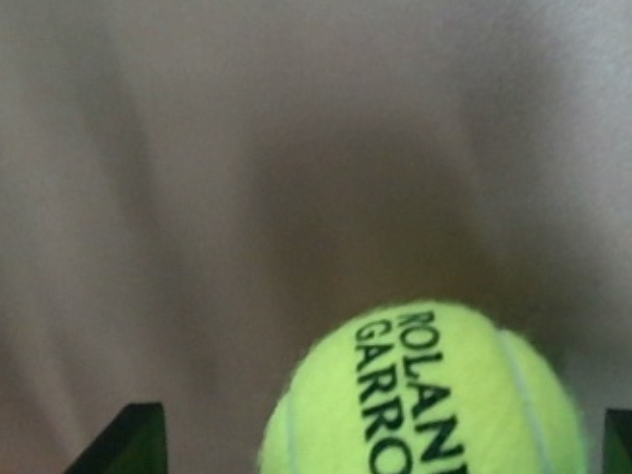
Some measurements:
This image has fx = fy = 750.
Tell me which of point (573,442) and point (260,319) sits nearer to the lens.
Looking at point (573,442) and point (260,319), what sits nearer the lens is point (573,442).
Point (609,367) — depth?
The depth of point (609,367) is 18.3 cm.
Which is further into the scene, point (179,409) or point (221,27)?
Between point (221,27) and point (179,409), the one that lies farther from the camera is point (179,409).
Quick one: depth of point (116,2)?
The range from the camera to point (116,2) is 18.0 cm.
